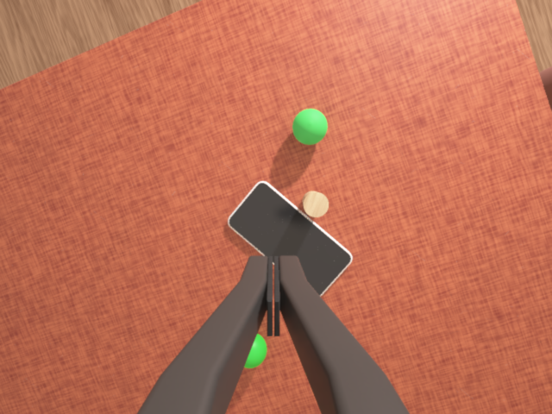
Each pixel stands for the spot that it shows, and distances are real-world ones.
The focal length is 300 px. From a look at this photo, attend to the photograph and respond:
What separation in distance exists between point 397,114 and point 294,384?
35.9 centimetres

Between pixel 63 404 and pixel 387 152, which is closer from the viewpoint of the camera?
pixel 387 152

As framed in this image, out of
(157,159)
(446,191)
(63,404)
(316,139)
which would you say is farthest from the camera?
(63,404)

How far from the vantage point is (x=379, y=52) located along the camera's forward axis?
350mm

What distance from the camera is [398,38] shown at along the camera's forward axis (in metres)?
0.348

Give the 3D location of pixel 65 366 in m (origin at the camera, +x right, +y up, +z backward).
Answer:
(-0.286, -0.217, -0.408)

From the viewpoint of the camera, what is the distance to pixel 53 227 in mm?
396

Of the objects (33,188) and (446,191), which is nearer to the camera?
(446,191)

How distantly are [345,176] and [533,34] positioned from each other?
1.315m

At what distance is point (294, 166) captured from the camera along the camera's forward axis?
0.367 m

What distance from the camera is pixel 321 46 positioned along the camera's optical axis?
0.355m

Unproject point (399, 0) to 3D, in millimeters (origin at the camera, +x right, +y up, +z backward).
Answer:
(142, 238, -345)

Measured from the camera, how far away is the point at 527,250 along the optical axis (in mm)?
352

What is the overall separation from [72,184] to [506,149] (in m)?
0.535

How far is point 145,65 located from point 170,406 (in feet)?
1.323

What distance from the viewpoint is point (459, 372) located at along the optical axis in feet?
1.206

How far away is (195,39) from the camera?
366 mm
